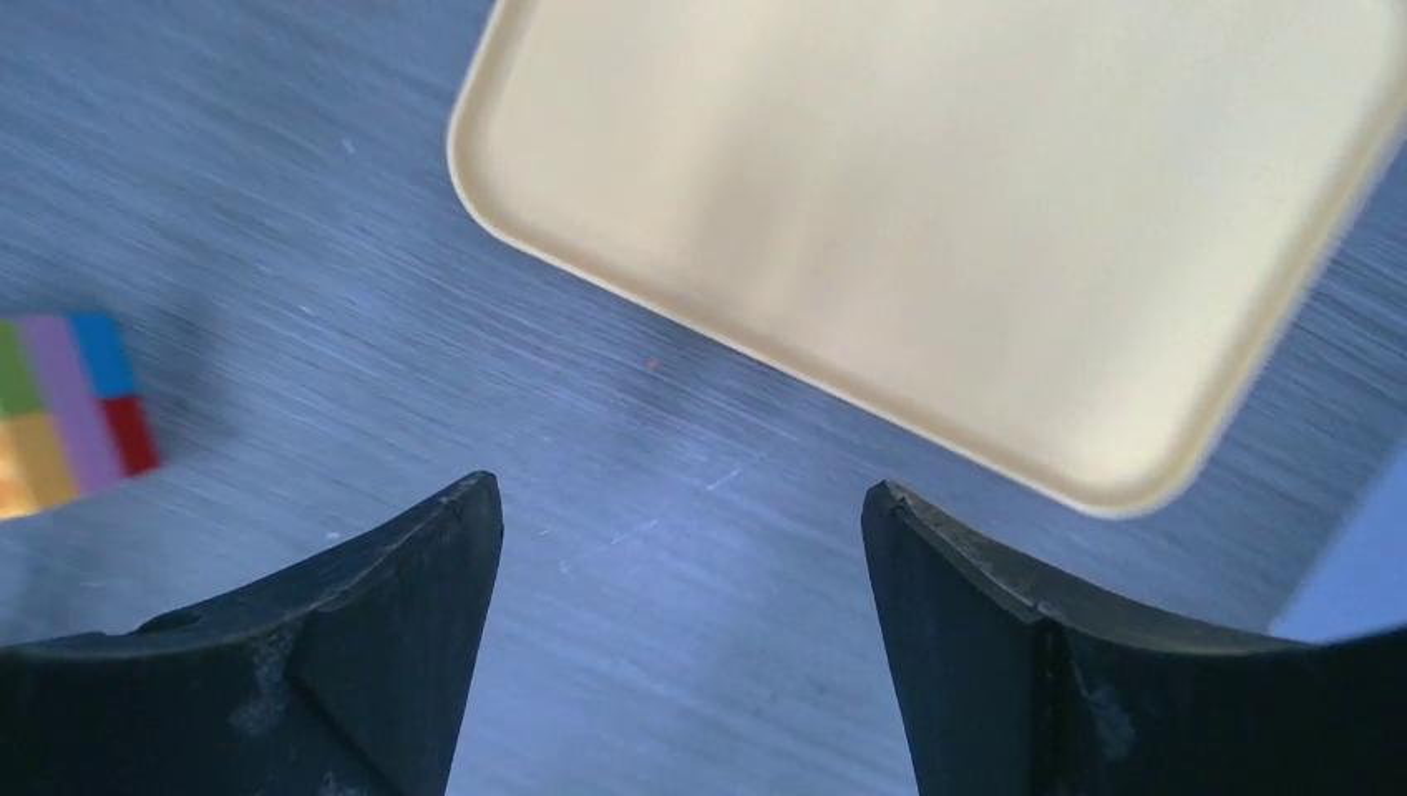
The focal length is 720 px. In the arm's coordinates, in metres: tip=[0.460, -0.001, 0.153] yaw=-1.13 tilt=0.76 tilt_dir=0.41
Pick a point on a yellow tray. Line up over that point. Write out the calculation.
Yellow tray: at (989, 206)
Where the gripper would land: (674, 412)
Error right in the picture ≈ 0.119 m
Error up in the picture ≈ 0.079 m
Picture right, in the arm's axes = (cos(yaw), sin(yaw)) = (cos(-1.13), sin(-1.13)) = (0.427, -0.904)
Picture up, in the arm's axes = (-sin(yaw), cos(yaw)) = (0.904, 0.427)
Move = error right × picture right + error up × picture up = 0.119 × (0.427, -0.904) + 0.079 × (0.904, 0.427) = (0.122, -0.074) m
Goal = tip + move = (0.460, -0.001) + (0.122, -0.074) = (0.582, -0.075) m
Distance to move = √(0.122² + (-0.074)²) = 0.143 m
Lined up already (within 0.02 m)? 0.143 ≥ 0.02, so no
